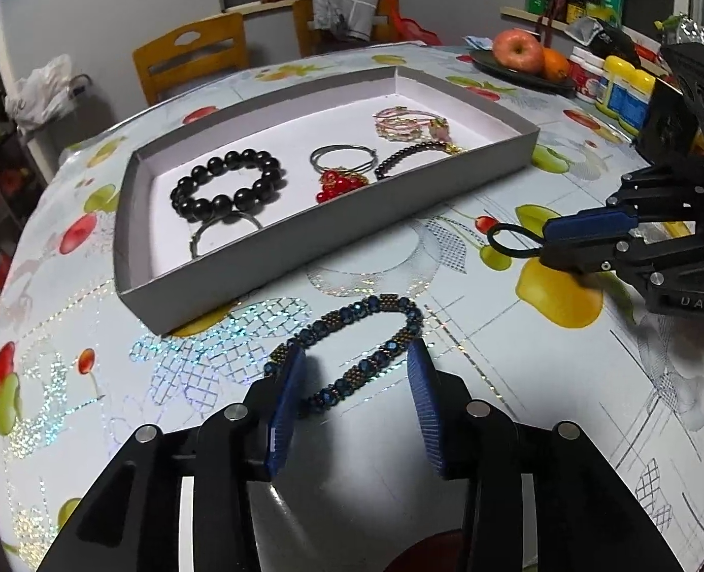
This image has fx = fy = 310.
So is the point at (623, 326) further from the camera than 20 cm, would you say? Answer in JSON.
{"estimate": false}
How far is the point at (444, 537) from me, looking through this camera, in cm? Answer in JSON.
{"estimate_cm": 8.2}
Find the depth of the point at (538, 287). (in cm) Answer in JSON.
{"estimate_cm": 14.6}
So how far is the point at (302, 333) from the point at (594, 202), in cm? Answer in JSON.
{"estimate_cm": 23.8}
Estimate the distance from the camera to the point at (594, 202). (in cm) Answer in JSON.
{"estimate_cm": 18.8}
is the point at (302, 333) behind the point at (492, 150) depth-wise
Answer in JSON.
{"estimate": false}
